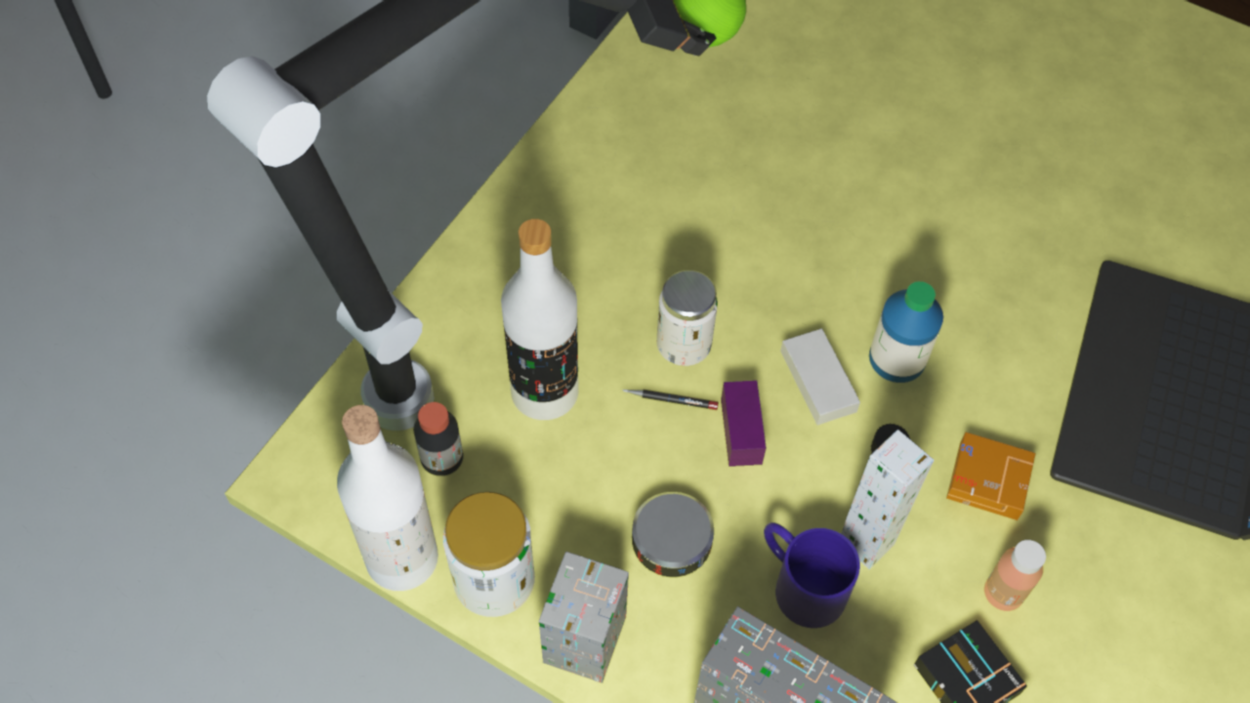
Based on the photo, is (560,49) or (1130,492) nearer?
(1130,492)

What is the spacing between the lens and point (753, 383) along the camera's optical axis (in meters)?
1.517

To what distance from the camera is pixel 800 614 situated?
139.6cm

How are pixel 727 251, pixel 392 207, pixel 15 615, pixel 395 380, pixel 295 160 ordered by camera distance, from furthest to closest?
pixel 392 207
pixel 15 615
pixel 727 251
pixel 395 380
pixel 295 160

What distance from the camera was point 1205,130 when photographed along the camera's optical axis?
1766 mm

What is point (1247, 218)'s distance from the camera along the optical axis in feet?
5.565

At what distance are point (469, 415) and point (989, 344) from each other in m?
0.599

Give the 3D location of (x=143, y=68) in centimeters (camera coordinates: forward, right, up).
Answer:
(267.9, -92.7, 54.4)

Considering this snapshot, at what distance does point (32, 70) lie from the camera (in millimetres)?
2671

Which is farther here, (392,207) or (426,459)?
(392,207)

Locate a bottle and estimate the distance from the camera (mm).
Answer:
[540,329], 1375 mm

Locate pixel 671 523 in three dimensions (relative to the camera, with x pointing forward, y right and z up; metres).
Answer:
(1.437, 0.048, -0.178)

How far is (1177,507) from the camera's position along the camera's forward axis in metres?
1.482

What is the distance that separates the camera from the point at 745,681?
1173mm

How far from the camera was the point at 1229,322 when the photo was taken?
1604 millimetres

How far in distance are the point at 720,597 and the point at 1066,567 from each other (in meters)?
0.366

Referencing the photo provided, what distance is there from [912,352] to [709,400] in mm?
227

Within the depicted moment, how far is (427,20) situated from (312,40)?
64.95 inches
